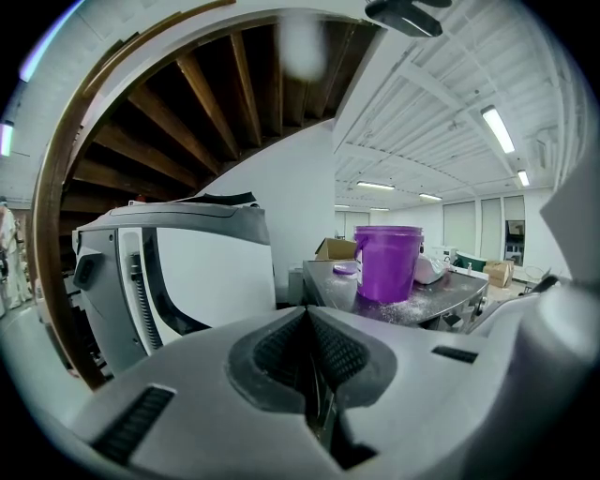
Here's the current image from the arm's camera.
**Question:** Along the viewing direction, how far away is the point at <257, 159>? Round it.
**Answer:** 1.4 m

**Question:** Guess how far the point at <286, 167> is from the lens. Round it.
**Answer:** 1.5 m

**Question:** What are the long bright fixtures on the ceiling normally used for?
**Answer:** They are used to light up the room.

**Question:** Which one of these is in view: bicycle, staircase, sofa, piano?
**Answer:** Staircase

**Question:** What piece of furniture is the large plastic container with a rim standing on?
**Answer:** Table

**Question:** Estimate depth: the point at <242, 151>. Round it.
**Answer:** 1.3 m

**Question:** In terms of depth, which comes first from the camera: the cardboard box at <335, 247> or the purple bucket at <387, 263>?
**Answer:** the purple bucket

